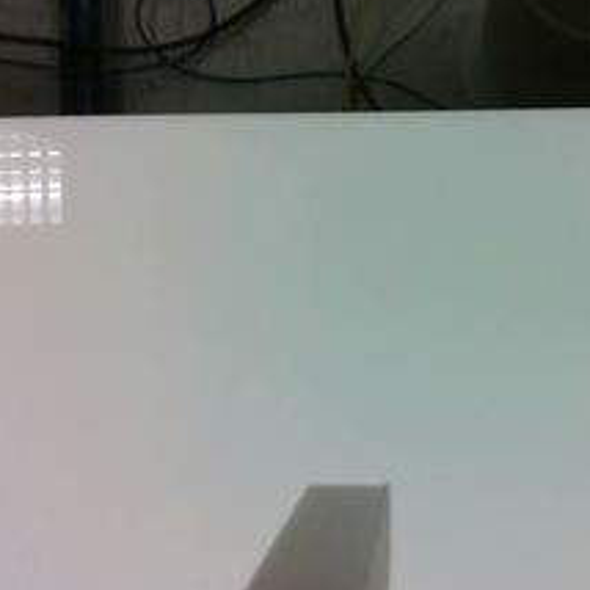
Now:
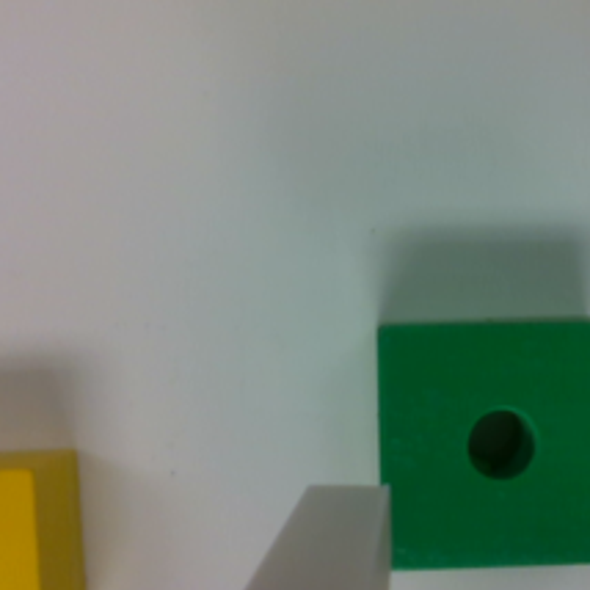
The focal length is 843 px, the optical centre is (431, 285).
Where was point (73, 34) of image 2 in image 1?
out of view
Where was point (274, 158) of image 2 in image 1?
out of view
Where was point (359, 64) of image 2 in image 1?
out of view
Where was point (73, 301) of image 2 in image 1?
out of view
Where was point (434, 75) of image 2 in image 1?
out of view
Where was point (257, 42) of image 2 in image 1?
out of view
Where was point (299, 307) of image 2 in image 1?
out of view
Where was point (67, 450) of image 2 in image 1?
out of view
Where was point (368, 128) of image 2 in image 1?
out of view
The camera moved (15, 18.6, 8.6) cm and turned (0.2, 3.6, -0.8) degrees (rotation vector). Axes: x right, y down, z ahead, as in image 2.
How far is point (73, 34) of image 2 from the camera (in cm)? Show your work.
Same point in image 1: out of view, so can't triangulate
Depth ≈ 21.5 cm
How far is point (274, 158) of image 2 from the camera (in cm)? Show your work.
Same point in image 1: out of view, so can't triangulate
Depth ≈ 21.8 cm
